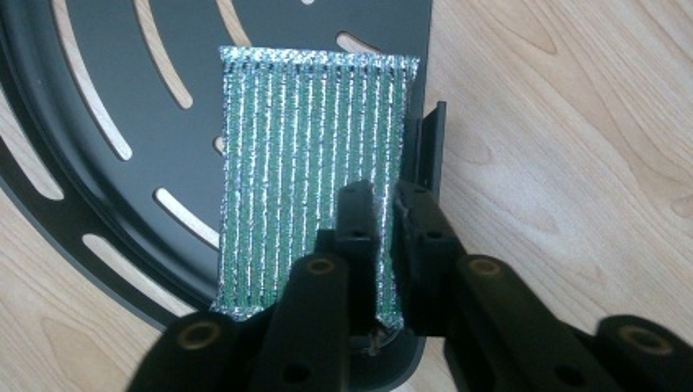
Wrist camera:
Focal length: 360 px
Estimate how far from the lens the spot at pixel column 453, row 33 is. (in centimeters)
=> 18.0 centimeters
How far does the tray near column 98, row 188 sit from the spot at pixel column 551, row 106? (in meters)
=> 0.235 meters
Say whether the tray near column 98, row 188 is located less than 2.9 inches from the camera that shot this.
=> no
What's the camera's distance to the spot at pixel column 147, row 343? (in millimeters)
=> 182 millimeters
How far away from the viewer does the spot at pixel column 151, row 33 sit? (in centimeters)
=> 17.7 centimeters
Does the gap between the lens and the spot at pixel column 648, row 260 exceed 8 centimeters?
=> yes
